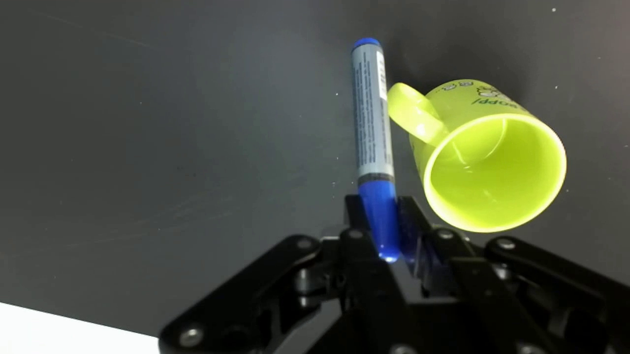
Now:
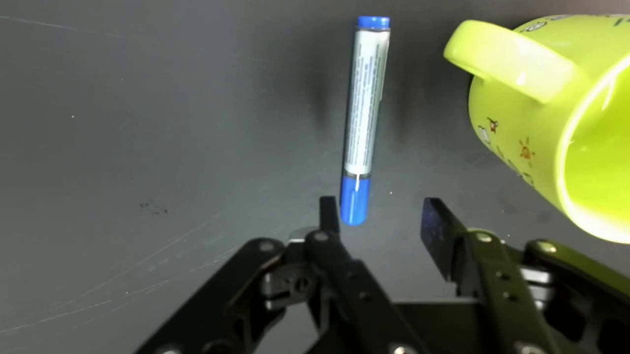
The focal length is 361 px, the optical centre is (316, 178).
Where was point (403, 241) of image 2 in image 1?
hidden
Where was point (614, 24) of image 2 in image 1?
[472, 103]
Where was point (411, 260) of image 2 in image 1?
hidden
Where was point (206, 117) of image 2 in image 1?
[231, 115]
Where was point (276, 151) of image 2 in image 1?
[276, 144]
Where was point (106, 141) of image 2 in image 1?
[161, 122]
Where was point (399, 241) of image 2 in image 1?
hidden
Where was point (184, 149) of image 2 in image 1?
[214, 134]
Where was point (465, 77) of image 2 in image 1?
hidden
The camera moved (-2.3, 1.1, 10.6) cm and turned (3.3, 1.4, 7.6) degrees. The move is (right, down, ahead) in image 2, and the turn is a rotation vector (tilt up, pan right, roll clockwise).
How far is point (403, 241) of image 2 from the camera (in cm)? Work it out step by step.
Match in image 1: hidden, so can't triangulate
Depth ≈ 26.7 cm
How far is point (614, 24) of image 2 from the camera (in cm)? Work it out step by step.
Match in image 1: (472, 103)
Lens distortion: small
With the camera's turn undone = (472, 103) rotated by (-3.3, -1.4, -7.6) degrees = (450, 106)
Parallax in x = 450 − 614 = -164 px
Pixels from centre = 450 − 316 = 134 px
Depth = (focal length × move right − pixels from centre × move ahead) ÷ parallax = (361 × (-2.3) − 134 × 10.6) ÷ (-164) = (-830.3 − 1420.4) ÷ (-164) = -2250.7 ÷ (-164) = 13.7 cm
